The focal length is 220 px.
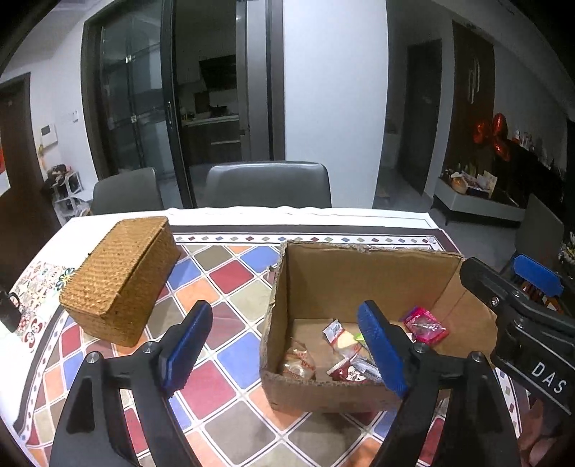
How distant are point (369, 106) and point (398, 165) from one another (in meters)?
2.447

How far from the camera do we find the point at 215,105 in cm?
288.4

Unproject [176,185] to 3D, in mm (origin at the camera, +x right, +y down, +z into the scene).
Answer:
(-839, -451, 1522)

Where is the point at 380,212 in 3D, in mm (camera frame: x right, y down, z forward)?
(273, -90, 586)

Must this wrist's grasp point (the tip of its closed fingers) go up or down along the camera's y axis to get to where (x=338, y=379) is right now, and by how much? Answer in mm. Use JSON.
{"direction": "down", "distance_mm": 131}

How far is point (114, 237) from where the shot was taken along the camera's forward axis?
0.354 m

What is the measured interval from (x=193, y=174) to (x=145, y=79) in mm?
1918

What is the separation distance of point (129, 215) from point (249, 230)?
0.470 metres

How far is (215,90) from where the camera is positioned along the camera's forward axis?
2.742 metres

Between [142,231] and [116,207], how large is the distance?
519 millimetres

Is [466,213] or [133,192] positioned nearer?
[133,192]

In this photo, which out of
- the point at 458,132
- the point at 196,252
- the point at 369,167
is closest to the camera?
the point at 196,252

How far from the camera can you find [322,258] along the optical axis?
0.240 m

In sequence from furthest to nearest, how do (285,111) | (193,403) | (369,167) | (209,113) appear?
(209,113) → (369,167) → (285,111) → (193,403)

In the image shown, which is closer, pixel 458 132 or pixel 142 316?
pixel 142 316

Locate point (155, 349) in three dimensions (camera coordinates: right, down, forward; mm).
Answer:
(-51, 42, 69)

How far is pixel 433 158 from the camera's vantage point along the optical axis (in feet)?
6.650

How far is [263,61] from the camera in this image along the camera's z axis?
96.5 centimetres

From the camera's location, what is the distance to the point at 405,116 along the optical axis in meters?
2.539

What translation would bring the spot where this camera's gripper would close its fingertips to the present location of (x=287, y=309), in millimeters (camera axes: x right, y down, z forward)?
(4, 57, 173)

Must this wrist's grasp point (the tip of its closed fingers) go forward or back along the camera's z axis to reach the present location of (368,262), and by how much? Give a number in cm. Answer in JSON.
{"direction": "forward", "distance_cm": 10.4}

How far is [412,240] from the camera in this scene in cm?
48.3

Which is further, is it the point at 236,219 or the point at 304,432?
the point at 236,219

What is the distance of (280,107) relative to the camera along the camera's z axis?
3.485ft

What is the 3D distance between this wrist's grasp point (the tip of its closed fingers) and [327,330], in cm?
18.1

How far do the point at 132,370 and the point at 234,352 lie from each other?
0.825 feet

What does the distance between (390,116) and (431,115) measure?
0.933 metres
